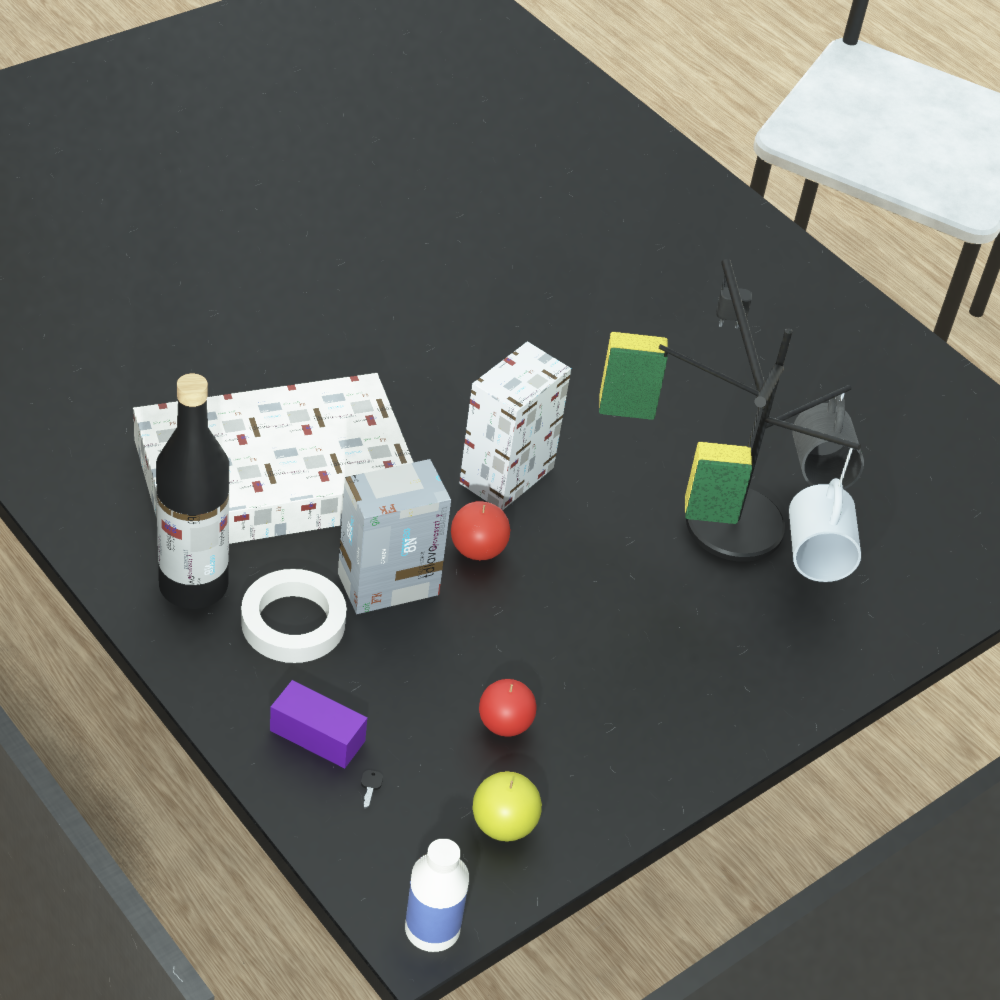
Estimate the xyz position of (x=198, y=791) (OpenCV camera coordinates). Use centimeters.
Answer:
(-43.9, 42.5, 292.2)

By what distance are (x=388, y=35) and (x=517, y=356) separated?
2.965ft

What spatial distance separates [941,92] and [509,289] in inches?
51.09

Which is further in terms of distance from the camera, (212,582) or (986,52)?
(986,52)

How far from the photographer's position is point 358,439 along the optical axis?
2.322m

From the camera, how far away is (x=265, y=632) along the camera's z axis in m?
2.147

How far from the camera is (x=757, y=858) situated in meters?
2.944

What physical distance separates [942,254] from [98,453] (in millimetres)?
2177

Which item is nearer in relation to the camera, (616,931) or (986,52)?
(616,931)

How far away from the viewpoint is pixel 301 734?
6.771 feet

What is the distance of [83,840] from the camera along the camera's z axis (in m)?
1.677

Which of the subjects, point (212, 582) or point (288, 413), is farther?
point (288, 413)

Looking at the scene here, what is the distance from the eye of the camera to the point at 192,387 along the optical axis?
78.60 inches

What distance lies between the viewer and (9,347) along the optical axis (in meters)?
2.444

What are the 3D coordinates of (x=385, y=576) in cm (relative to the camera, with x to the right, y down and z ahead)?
(-12.4, 8.3, 218.0)

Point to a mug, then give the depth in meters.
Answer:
(824, 532), 2.217 meters

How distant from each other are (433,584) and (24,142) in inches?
37.65

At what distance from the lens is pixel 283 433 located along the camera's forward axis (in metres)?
2.316
